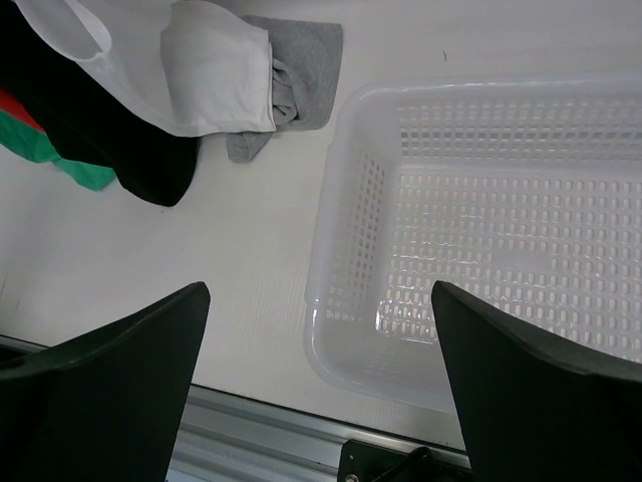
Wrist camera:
closest to fingertips between the black garment located at <90, 128> and the white basket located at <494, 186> - The white basket.
the white garment located at <195, 79> side-to-side offset from the gripper axis - 0.151 m left.
the grey garment located at <306, 47> side relative to gripper (left/right) - Left.
